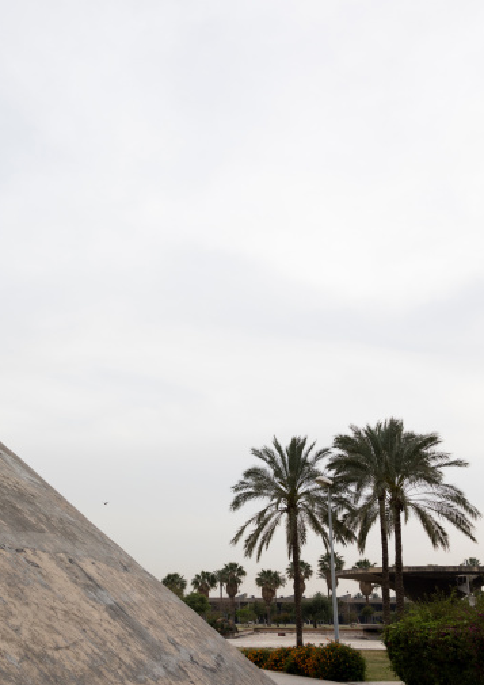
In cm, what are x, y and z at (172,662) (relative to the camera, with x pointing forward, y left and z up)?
(442, 50, -234)

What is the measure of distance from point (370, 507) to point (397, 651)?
43.7ft

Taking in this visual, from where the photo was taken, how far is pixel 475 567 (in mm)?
34083

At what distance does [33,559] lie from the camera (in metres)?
3.98

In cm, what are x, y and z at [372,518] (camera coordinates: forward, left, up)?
(2449, -508, -696)

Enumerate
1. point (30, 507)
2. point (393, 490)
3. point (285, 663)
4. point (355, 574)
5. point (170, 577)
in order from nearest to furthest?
point (30, 507)
point (285, 663)
point (393, 490)
point (355, 574)
point (170, 577)

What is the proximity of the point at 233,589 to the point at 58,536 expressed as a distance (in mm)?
73433

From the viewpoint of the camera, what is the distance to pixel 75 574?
437cm

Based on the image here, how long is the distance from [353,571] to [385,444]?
53.1 feet

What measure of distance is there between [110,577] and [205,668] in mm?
1072

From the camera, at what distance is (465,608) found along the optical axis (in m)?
10.9

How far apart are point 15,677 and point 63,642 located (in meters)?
0.59

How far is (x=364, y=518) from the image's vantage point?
2418cm

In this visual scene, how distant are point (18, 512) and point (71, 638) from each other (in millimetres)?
1376

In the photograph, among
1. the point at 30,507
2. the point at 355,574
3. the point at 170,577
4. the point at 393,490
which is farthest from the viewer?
the point at 170,577

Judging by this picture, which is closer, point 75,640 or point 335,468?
point 75,640

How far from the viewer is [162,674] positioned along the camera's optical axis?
402cm

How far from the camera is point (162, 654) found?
4.36 metres

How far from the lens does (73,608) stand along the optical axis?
150 inches

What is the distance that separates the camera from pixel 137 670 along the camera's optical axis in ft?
12.3

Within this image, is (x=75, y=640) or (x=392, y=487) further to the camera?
(x=392, y=487)

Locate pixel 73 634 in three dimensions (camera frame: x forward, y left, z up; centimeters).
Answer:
(351, 97, -170)
